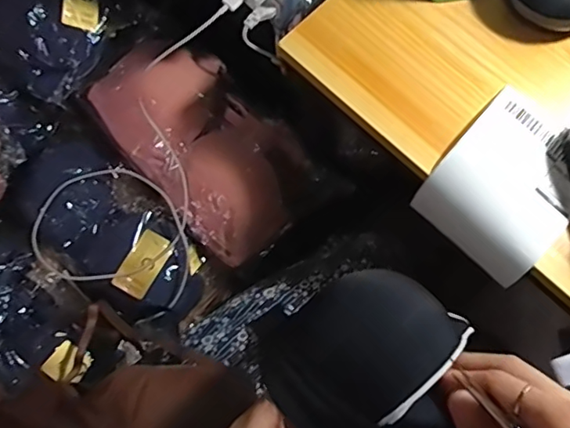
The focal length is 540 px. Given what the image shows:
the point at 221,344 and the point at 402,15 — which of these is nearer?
the point at 402,15

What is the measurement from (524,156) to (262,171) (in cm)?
27.3

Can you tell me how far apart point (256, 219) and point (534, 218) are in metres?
0.297

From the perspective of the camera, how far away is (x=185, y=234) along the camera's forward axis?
59.4cm

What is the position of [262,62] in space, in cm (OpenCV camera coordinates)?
(-2.7, -18.6, 66.5)

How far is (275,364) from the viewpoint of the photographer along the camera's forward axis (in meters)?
0.339

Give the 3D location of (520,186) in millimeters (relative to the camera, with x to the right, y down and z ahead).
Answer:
(176, -21, 404)

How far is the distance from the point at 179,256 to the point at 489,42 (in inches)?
14.65

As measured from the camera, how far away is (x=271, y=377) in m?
0.337

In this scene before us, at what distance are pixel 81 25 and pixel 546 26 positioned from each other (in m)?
0.469

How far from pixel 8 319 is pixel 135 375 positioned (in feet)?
0.674

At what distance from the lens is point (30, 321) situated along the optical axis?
1.924ft

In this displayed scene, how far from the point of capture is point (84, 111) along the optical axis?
654 mm

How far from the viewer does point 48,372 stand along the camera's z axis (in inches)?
21.91

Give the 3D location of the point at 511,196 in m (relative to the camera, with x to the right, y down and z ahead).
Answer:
(0.169, -0.013, 0.402)

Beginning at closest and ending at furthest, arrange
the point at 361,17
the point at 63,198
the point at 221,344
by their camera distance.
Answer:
the point at 361,17 < the point at 221,344 < the point at 63,198

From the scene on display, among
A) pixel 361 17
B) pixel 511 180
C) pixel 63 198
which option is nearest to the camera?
pixel 511 180

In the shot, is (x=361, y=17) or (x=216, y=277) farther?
(x=216, y=277)

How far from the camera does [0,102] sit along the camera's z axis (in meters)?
0.606

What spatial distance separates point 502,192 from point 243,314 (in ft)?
0.925

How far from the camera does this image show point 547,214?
1.304ft

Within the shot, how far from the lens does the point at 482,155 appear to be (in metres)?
0.408

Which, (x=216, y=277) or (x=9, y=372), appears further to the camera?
(x=216, y=277)
